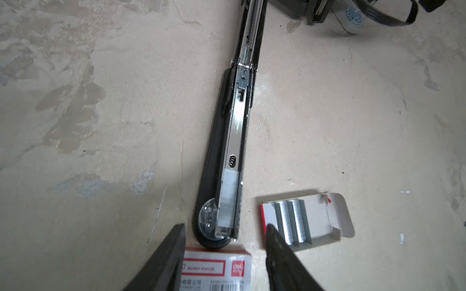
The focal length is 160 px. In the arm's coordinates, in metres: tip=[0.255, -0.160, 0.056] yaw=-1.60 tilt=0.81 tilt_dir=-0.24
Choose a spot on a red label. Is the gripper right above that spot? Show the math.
Red label: pixel (238, 264)
Where the gripper would land: (213, 226)
Offset right in the picture: about 0.023 m
Offset up in the picture: about -0.028 m
Picture right, in the arm's axes = (cos(yaw), sin(yaw)) = (cos(-1.60), sin(-1.60)) = (-0.029, -1.000)
Picture up, in the arm's axes = (-sin(yaw), cos(yaw)) = (1.000, -0.029)
Move = offset right * picture right + offset up * picture up = 0.023 * (-0.029, -1.000) + (-0.028) * (1.000, -0.029) = (-0.029, -0.022) m
New position = tip + move = (0.255, -0.160) + (-0.029, -0.022) = (0.226, -0.182) m
Length of the move = sqrt((-0.029)^2 + (-0.022)^2) = 0.036 m
Lined up (within 0.02 m)? 0.036 >= 0.02, so no
